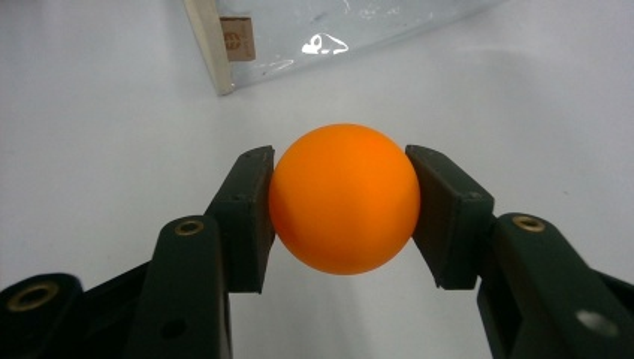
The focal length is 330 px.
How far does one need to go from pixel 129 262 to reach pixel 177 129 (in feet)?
0.301

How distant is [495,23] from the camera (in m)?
0.241

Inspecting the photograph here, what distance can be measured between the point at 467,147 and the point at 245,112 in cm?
15.1

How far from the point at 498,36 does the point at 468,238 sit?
0.728ft

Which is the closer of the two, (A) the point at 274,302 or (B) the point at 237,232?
(B) the point at 237,232

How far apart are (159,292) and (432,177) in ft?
0.226

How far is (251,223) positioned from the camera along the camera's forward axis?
0.251ft

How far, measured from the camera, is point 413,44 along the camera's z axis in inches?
9.38

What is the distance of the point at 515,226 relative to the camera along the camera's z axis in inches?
2.78

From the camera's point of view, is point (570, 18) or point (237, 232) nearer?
point (237, 232)

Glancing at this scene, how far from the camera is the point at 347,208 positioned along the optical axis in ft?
0.270

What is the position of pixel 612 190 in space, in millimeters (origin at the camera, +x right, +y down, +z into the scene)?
(184, 7, 201)

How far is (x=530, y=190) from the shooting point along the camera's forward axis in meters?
0.203

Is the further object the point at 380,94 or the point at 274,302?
the point at 380,94

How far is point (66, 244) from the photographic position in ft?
0.669

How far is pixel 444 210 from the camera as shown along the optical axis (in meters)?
0.080

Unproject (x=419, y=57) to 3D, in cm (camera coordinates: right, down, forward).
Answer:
(7.5, -8.8, 23.5)
